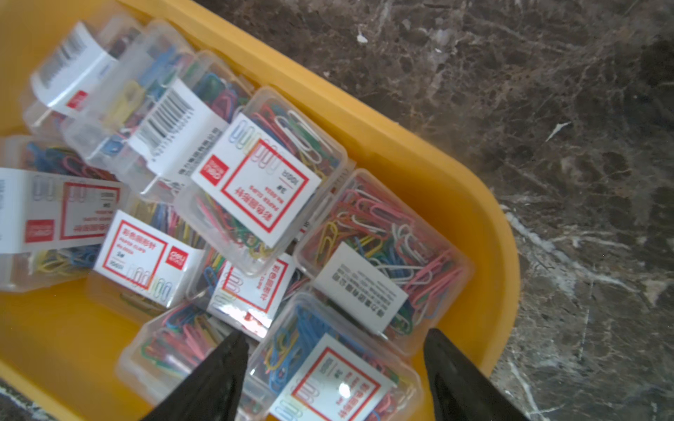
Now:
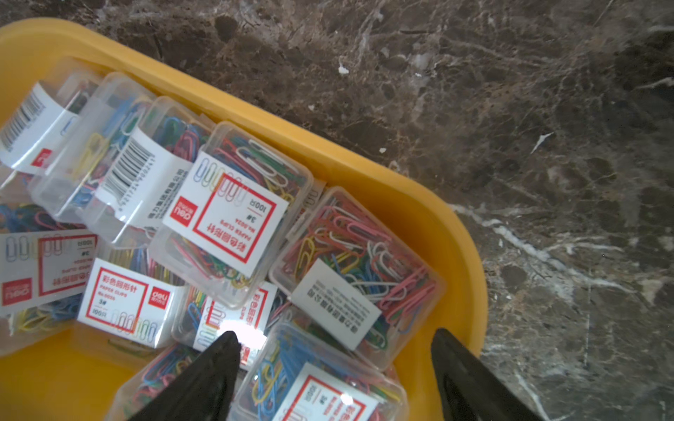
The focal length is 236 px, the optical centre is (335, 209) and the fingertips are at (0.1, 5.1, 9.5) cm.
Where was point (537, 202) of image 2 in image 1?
[547, 192]
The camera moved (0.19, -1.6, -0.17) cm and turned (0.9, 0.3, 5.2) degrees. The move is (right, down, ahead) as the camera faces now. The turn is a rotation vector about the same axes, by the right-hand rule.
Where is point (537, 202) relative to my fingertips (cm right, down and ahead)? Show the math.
Same point in image 1: (547, 192)
Lens distortion: small
Without the rotation = (547, 192) rotated by (-0.9, -0.3, -5.2) degrees = (542, 177)
Shift in y = 177 - 202 = -25 px
Pixels from centre = 177 - 209 = -32 px
Depth = (focal length × move down - pixels from centre × move ahead) / shift = (236 × (-1.6) - (-32) × (-0.17)) / (-25) = (-377.6 - 5.44) / (-25) = -383.04 / (-25) = 15.3 cm
Right of the camera = (x - centre x) × depth / focal length = (537 - 335) × 15.3 / 236 = 13.1 cm
Down from the camera = (y - centre y) × depth / focal length = (202 - 209) × 15.3 / 236 = -0.5 cm
From the fingertips = (right, down, depth) - fingertips = (13.1, -0.5, 15.3) - (0.1, 5.1, 9.5) = (13.0, -5.6, 5.8) cm
Between the fingers? no
